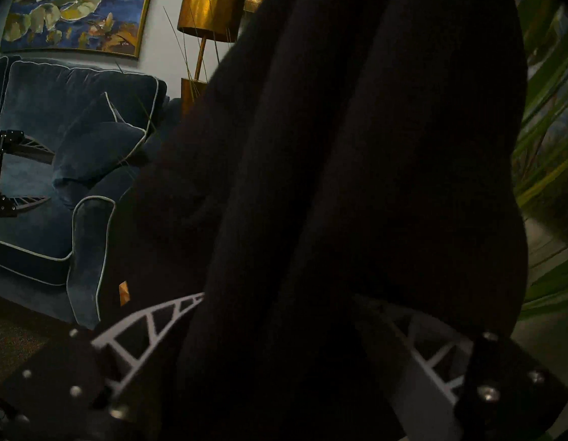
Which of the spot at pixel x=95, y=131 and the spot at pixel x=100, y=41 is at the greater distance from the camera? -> The spot at pixel x=100, y=41
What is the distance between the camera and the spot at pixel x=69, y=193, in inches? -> 30.4 in
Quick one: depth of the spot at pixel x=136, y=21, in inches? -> 42.8 in
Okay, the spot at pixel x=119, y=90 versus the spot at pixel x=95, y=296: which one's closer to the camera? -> The spot at pixel x=95, y=296
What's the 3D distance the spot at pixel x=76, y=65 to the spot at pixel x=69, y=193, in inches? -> 28.5 in
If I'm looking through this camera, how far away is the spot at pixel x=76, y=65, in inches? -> 38.0 in
